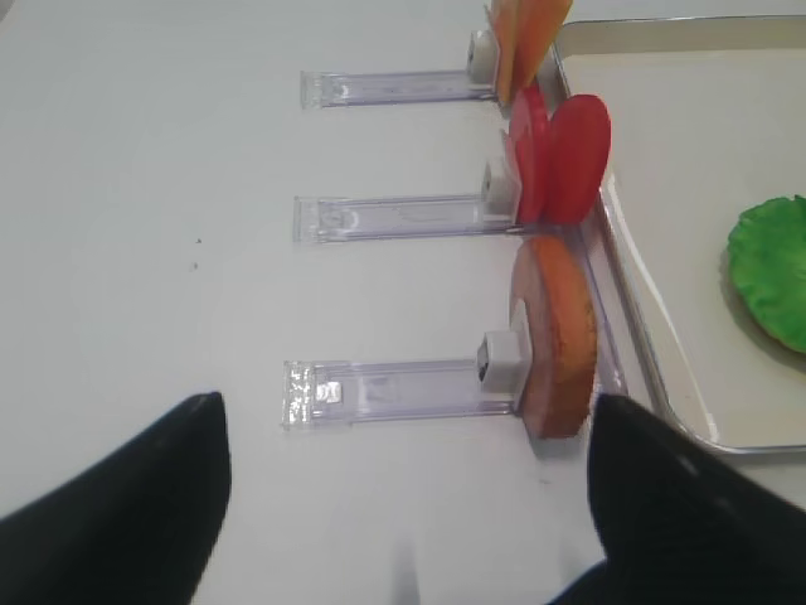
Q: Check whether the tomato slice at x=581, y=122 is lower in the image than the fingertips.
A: No.
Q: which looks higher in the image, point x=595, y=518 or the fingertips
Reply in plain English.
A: The fingertips are higher in the image.
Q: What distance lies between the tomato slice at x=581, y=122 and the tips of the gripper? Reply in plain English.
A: The gap from the gripper tips to the tomato slice at x=581, y=122 is around 28.4 centimetres.
